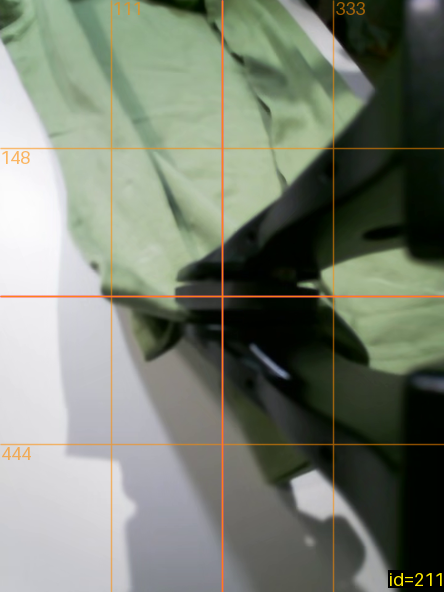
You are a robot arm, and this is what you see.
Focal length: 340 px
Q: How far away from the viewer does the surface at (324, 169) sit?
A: 65 mm.
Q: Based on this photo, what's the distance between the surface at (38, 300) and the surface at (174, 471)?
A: 107 mm.
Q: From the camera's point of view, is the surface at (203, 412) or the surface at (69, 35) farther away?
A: The surface at (69, 35).
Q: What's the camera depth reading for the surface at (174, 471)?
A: 139 mm.
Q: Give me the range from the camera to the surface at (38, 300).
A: 171 mm.
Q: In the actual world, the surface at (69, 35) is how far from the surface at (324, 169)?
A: 322 mm.
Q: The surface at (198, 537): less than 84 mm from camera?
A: No.
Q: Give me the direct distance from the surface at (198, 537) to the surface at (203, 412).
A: 48 mm.
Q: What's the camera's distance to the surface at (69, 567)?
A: 117 mm.
